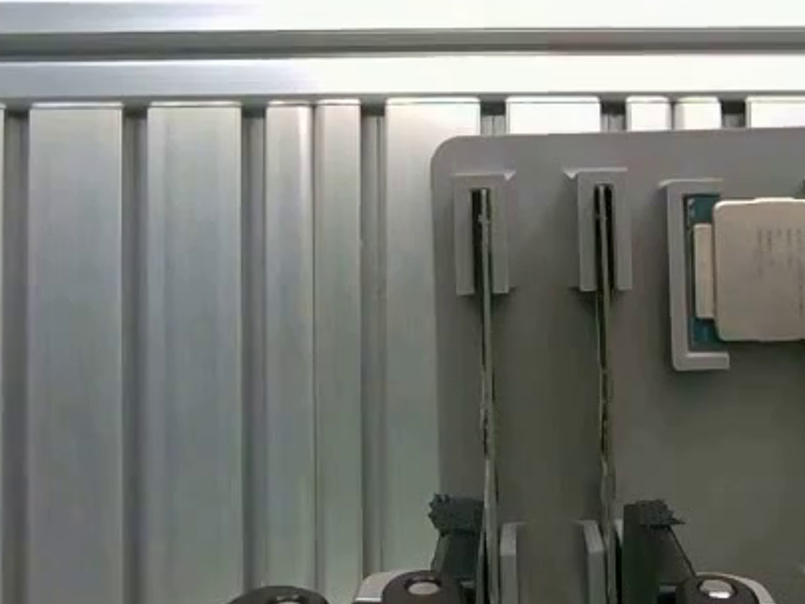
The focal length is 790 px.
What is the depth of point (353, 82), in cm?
26.1
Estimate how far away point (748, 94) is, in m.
0.263
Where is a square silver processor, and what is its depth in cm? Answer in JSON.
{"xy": [776, 242], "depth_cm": 23.8}
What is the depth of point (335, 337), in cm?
25.9
